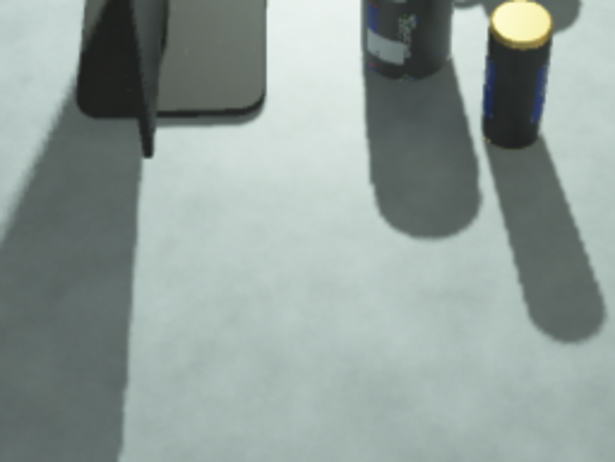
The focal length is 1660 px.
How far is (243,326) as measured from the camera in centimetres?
132.6

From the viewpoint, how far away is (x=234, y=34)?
1511 mm

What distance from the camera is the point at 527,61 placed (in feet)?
4.390

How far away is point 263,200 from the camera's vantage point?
1404 mm
